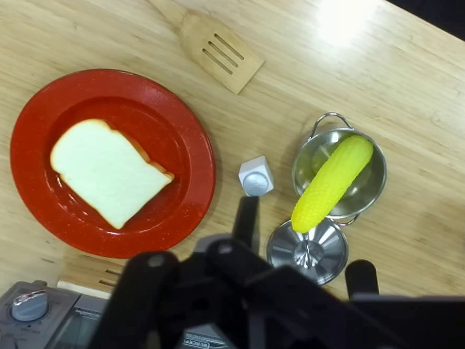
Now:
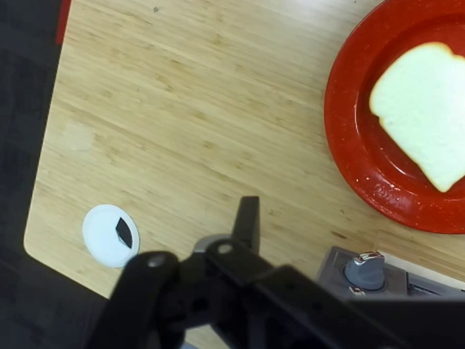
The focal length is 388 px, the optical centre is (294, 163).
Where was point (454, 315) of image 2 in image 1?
on the gripper
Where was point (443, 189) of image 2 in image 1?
[117, 227]
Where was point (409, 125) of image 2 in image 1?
[84, 180]
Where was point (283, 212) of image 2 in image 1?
out of view
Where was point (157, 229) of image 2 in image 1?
out of view
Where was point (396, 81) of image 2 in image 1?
[69, 147]
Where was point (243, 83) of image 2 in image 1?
out of view
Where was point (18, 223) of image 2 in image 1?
out of view
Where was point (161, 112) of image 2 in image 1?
out of view
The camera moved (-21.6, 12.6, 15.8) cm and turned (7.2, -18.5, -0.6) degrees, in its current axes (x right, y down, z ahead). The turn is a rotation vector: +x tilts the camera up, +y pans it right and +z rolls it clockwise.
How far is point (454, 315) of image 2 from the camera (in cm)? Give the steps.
In image 1: it moves with the camera, so can't triangulate
Depth ≈ 9.1 cm
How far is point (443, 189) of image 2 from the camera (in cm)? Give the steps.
In image 1: (117, 227)
Lens distortion: small
With the camera's turn undone = (117, 227) rotated by (-7.2, 18.5, 0.6) degrees = (250, 270)
Disparity in x = 250 - 443 = -193 px
Pixels from centre = 250 - 294 = -44 px
Depth = (focal length * move right - pixels from centre * move ahead) / disparity = (388 * (-21.6) - (-44) * 15.8) / (-193) = (-8380.8 - (-695.2)) / (-193) = -7685.6 / (-193) = 39.8 cm
